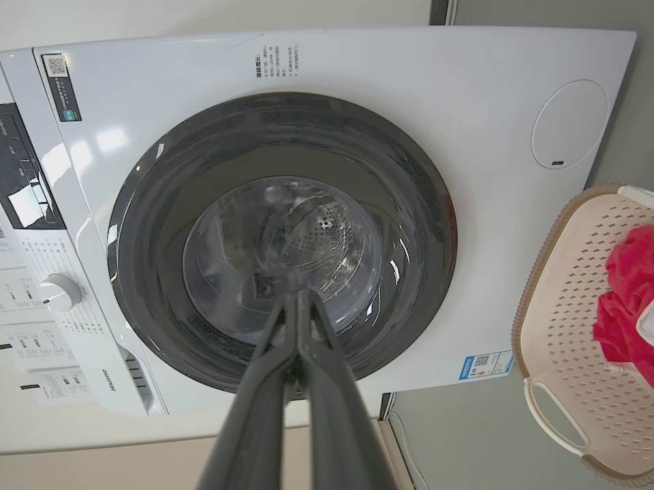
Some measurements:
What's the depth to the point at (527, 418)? 728 mm
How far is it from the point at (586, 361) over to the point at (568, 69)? 410 mm
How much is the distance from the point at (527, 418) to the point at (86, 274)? 907 mm
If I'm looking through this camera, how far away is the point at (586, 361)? 513 mm
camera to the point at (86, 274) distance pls 481 mm
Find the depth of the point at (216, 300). 554 mm
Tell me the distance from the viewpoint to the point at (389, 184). 469 mm
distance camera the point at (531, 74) 462 mm
